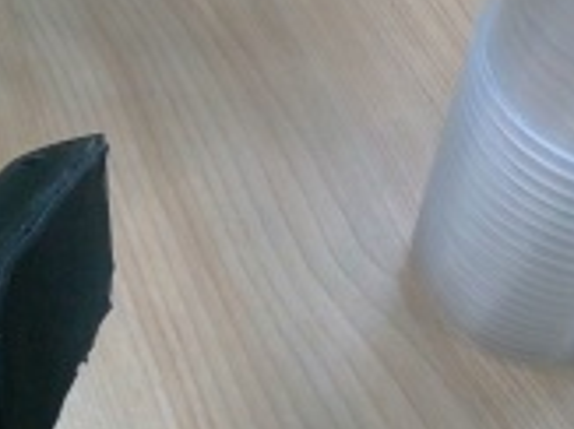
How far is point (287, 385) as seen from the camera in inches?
8.77

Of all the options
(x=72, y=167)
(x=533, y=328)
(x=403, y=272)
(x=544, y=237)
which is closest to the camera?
(x=72, y=167)

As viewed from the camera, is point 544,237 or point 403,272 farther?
point 403,272

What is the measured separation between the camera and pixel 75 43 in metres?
0.295

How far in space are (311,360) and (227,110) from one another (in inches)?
3.92

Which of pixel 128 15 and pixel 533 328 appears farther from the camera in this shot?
pixel 128 15

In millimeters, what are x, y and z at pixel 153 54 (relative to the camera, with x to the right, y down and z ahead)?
(-52, -62, 293)

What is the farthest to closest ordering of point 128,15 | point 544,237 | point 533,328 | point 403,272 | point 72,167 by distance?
point 128,15 > point 403,272 > point 533,328 > point 544,237 > point 72,167

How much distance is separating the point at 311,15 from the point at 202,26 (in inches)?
1.76

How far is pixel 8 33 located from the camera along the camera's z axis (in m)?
0.297

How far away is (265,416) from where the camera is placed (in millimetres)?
217

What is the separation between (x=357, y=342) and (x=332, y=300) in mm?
15

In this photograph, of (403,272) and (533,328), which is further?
(403,272)

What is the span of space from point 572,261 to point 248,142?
0.416 ft

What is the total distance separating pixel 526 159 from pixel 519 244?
0.088 ft

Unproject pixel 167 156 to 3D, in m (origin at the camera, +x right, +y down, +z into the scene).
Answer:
(-0.042, -0.021, 0.266)

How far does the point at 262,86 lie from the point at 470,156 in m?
0.120

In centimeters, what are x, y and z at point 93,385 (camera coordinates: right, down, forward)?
(-5.5, 4.8, 22.1)

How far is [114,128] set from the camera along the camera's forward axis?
0.272 m

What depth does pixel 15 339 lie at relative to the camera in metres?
0.073

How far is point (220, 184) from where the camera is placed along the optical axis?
10.25 inches

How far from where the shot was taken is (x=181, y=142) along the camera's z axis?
0.886 ft

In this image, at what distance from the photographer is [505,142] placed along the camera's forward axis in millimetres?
169
